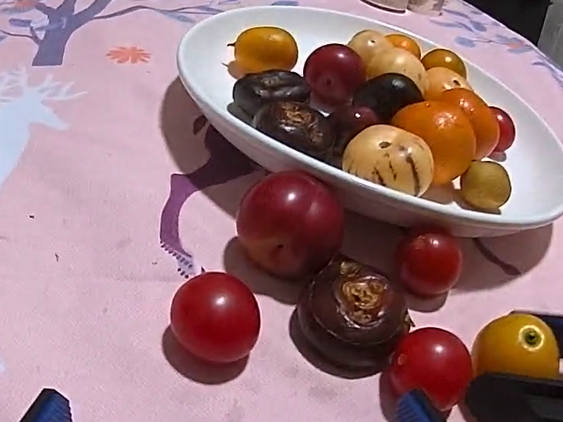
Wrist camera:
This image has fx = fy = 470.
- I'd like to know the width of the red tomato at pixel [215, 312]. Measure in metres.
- The true width of the red tomato at pixel [215, 312] is 0.029m.
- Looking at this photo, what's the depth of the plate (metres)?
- In camera coordinates, the plate has a depth of 0.255m.
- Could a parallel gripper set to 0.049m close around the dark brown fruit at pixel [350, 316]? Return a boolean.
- True
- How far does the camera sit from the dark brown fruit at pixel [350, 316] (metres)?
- From the lens, the dark brown fruit at pixel [350, 316] is about 0.153m away.
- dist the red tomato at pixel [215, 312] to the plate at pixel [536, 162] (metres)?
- As the crow flies, the red tomato at pixel [215, 312] to the plate at pixel [536, 162] is 0.248m.
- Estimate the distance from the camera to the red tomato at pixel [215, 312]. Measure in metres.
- The distance between the lens and the red tomato at pixel [215, 312] is 0.144m.
